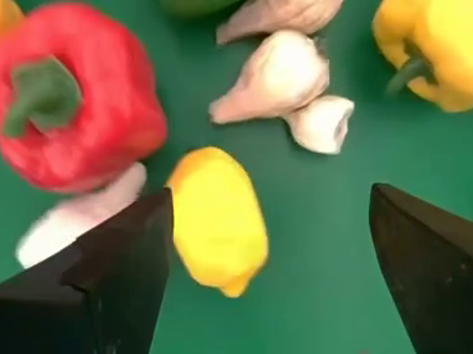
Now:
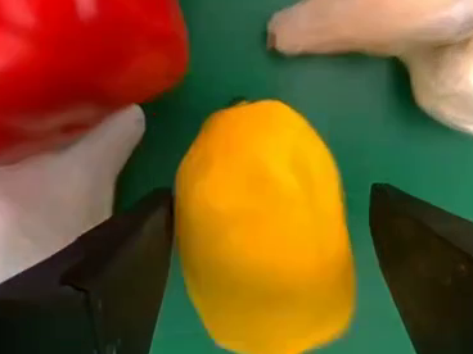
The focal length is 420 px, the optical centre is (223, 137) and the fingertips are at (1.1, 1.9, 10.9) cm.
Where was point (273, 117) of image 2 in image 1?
[212, 151]
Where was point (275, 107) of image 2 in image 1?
[213, 147]
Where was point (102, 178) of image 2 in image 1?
[127, 198]
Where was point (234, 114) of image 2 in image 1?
[192, 156]
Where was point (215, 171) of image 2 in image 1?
[184, 187]
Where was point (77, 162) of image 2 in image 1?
[114, 190]
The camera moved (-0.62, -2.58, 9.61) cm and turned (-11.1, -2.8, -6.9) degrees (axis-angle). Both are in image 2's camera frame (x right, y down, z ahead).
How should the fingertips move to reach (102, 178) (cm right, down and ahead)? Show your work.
Same point in image 1: (127, 198)
Lens distortion: small
With the camera's turn undone = (127, 198) rotated by (11.1, 2.8, 6.9) degrees = (147, 106)
Shift in y = 106 - 178 = -72 px
Pixels from centre = 106 - 137 = -31 px
Depth = (focal length * move down - pixels from centre * move ahead) / shift = (420 * (-2.58) - (-31) * 9.61) / (-72) = (-1083.6 - (-297.91)) / (-72) = -785.69 / (-72) = 10.9 cm
Right of the camera = (x - centre x) * depth / focal length = (102 - 223) * 10.9 / 420 = -3.1 cm
Down from the camera = (y - centre y) * depth / focal length = (178 - 137) * 10.9 / 420 = 1.1 cm
From the fingertips = (right, down, depth) - fingertips = (-3.1, 1.1, 10.9) - (1.1, 1.9, 10.9) = (-4.2, -0.8, 0.0) cm
Between the fingers? maybe
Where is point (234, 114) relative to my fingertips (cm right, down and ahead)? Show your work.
Same point in image 1: (192, 156)
Lens distortion: small
With the camera's turn undone = (192, 156) rotated by (11.1, 2.8, 6.9) degrees = (215, 72)
Shift in y = 72 - 114 = -42 px
Pixels from centre = 72 - 137 = -65 px
Depth = (focal length * move down - pixels from centre * move ahead) / shift = (420 * (-2.58) - (-65) * 9.61) / (-42) = (-1083.6 - (-624.65)) / (-42) = -458.95 / (-42) = 10.9 cm
Right of the camera = (x - centre x) * depth / focal length = (234 - 223) * 10.9 / 420 = 0.3 cm
Down from the camera = (y - centre y) * depth / focal length = (114 - 137) * 10.9 / 420 = -0.6 cm
From the fingertips = (right, down, depth) - fingertips = (0.3, -0.6, 10.9) - (1.1, 1.9, 10.9) = (-0.8, -2.5, 0.0) cm
Between the fingers? no
